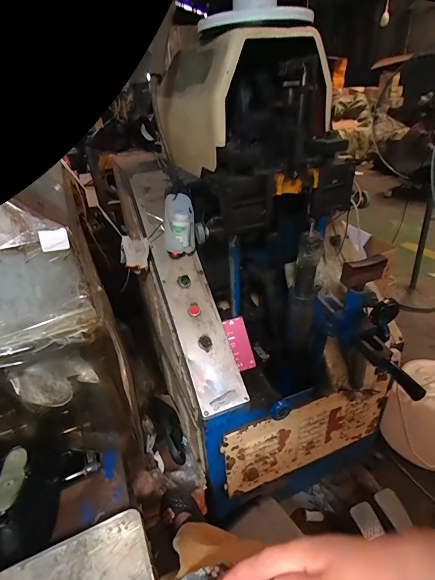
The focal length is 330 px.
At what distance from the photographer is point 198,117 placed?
807 mm

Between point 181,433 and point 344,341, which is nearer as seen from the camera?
point 344,341

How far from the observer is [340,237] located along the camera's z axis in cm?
104.8

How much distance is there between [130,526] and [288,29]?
37.86 inches

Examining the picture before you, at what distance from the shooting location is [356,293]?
65.3 centimetres

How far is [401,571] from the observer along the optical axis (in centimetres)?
25.4

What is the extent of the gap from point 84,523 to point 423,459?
1.242 m

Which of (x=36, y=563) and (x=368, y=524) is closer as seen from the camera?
(x=36, y=563)

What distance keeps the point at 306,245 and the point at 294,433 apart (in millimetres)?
554

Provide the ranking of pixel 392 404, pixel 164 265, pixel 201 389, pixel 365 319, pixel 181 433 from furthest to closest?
pixel 392 404 > pixel 181 433 > pixel 164 265 > pixel 201 389 > pixel 365 319

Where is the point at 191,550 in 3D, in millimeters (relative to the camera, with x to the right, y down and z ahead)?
(-33, 321, 407)

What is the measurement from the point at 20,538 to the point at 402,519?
45.36 inches

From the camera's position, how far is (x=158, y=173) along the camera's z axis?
1021 mm

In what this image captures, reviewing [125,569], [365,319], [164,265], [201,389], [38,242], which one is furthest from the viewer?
[164,265]

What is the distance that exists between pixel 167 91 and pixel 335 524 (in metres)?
1.541

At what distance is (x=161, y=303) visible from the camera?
933mm

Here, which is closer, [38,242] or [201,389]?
[38,242]

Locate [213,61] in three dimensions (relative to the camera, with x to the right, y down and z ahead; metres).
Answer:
(-0.008, -0.499, 0.719)

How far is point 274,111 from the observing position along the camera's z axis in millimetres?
750

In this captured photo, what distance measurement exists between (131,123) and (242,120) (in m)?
1.022

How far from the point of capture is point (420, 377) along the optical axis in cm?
126.0

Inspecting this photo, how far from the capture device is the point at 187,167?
0.957 metres

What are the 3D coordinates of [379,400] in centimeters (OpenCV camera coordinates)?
(53.5, 36.5, 108.7)
